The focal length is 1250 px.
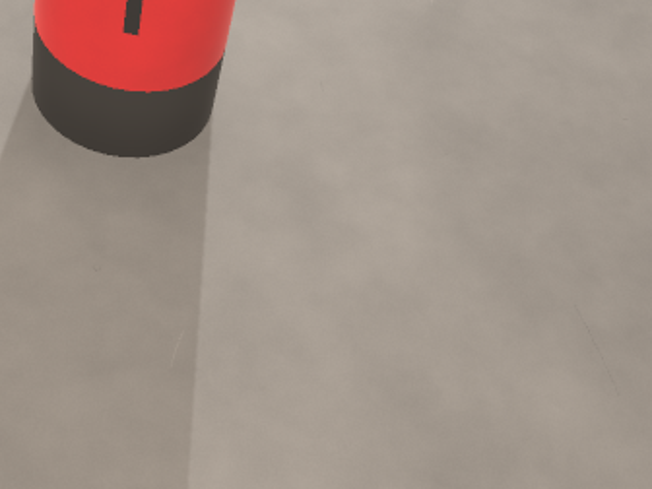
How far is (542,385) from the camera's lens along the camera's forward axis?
0.504m

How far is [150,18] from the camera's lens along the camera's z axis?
46.7 centimetres

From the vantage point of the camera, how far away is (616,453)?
0.492m

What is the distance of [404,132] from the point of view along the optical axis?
1.876 ft

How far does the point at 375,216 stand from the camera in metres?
0.539
